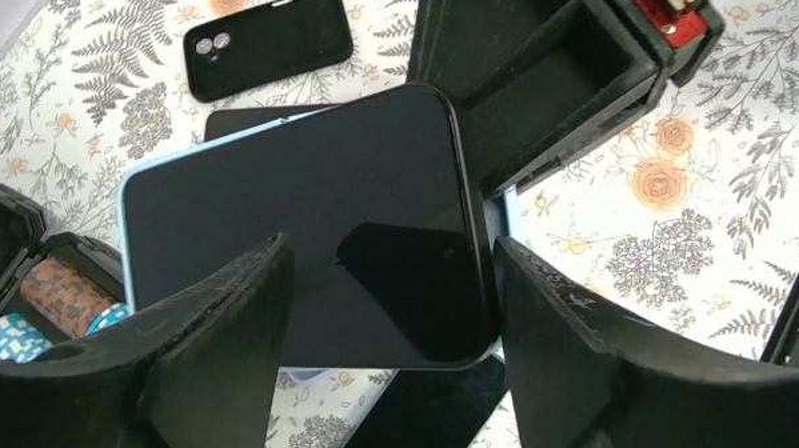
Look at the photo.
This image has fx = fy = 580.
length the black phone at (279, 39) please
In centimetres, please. Somewhere around 15.2 cm.
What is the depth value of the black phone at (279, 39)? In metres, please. I'd say 0.514 m.
